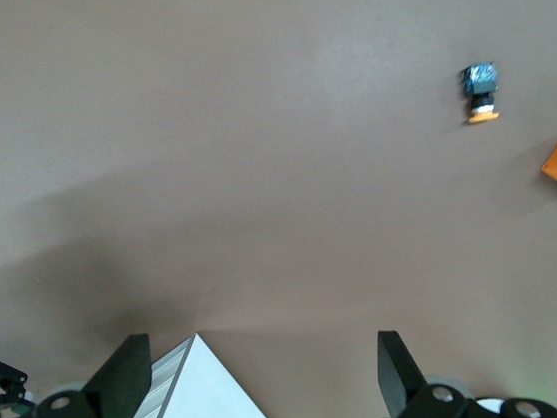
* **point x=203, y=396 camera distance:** 51.9 cm
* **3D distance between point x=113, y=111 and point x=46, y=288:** 29.1 cm
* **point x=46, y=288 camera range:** 60.1 cm
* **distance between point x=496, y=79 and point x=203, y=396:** 58.6 cm
